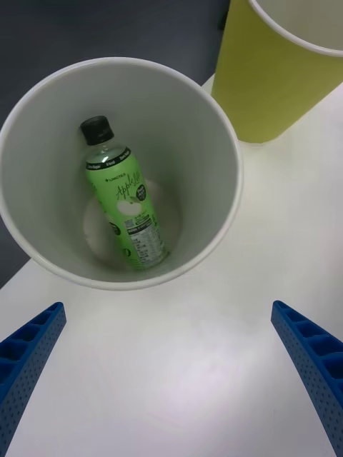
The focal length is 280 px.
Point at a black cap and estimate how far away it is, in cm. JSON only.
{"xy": [98, 129], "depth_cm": 29.5}
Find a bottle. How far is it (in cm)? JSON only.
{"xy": [118, 181], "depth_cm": 31.4}
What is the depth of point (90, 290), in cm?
43.4
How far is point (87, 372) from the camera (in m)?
0.409
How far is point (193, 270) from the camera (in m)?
0.455
